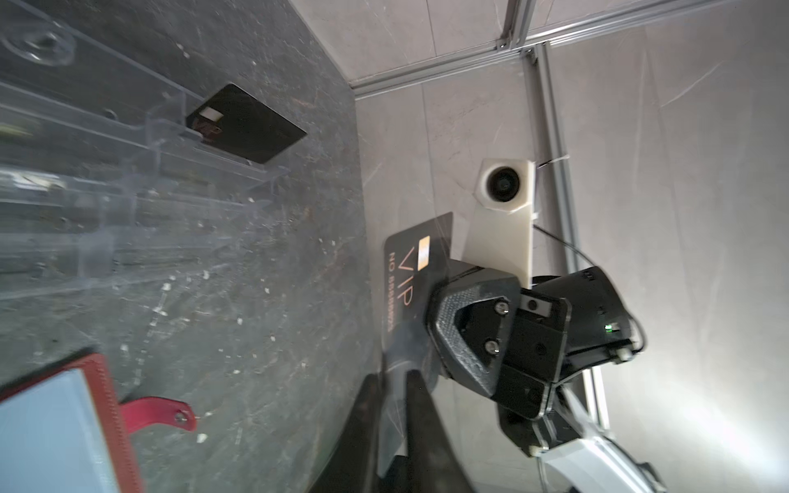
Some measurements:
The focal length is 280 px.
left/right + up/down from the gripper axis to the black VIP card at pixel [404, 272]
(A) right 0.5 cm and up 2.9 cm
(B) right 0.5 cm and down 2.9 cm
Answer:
A
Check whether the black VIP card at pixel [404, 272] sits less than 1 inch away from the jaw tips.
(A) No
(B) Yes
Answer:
A
